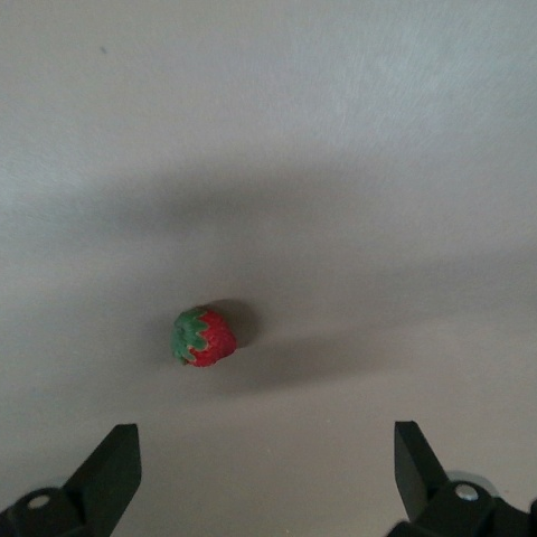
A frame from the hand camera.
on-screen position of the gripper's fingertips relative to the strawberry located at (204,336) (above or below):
below
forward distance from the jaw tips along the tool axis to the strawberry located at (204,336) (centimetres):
6.2
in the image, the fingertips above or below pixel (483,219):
below
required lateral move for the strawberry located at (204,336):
left
